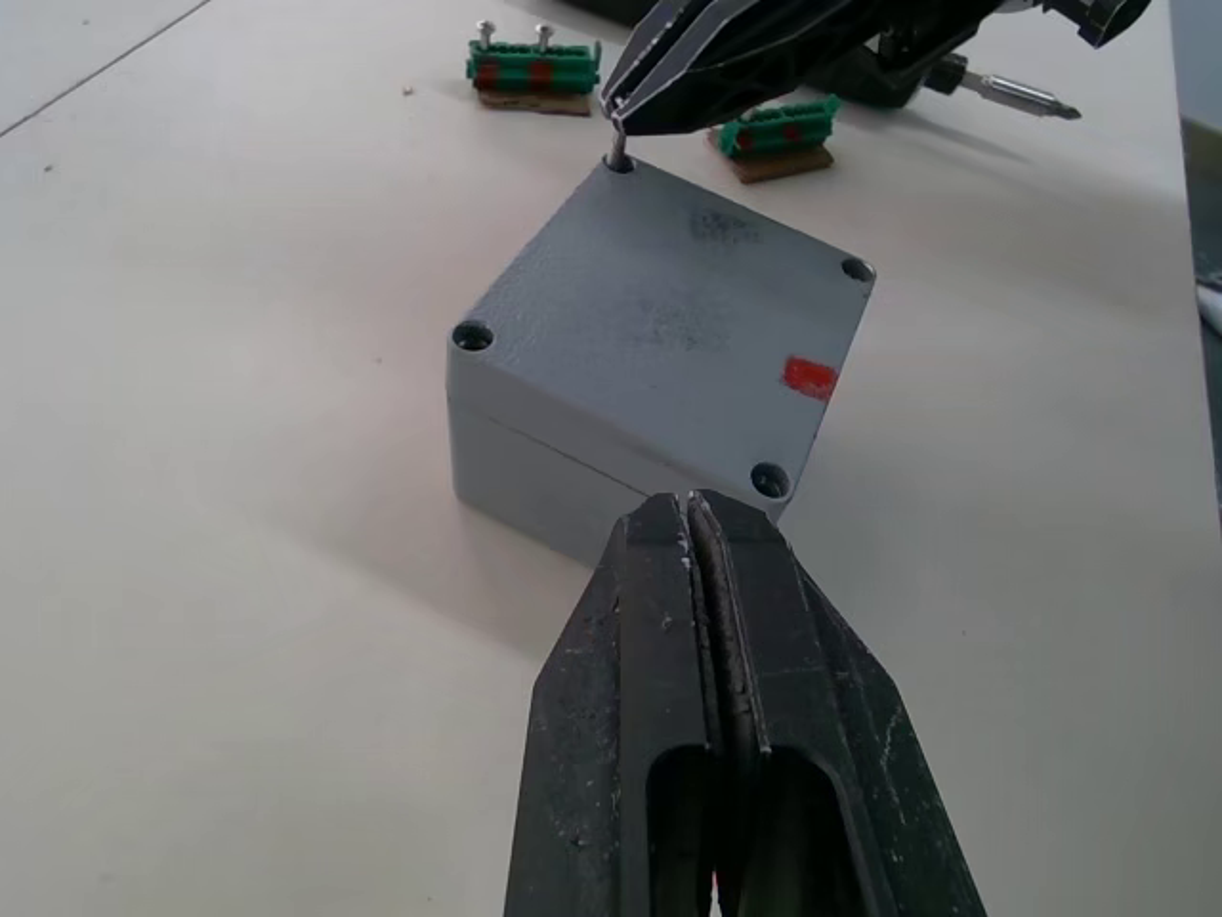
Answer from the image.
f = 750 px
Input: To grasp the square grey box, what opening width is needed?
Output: Just about 6.3 cm.
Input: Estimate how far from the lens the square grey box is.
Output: 13.5 cm or so.
